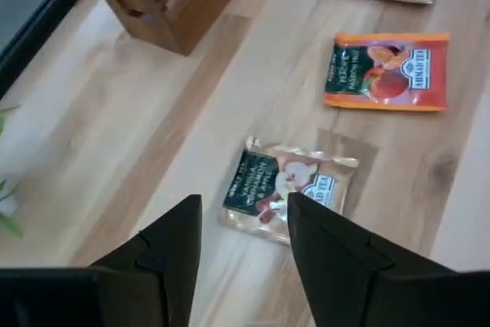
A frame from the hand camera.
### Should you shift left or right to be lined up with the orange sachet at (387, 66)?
right

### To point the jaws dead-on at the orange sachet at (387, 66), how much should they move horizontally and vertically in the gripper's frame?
right 10.8 cm, up 3.9 cm

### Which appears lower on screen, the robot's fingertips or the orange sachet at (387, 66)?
the robot's fingertips

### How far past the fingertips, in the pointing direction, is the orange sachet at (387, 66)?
about 13.1 cm

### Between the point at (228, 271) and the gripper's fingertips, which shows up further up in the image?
the gripper's fingertips

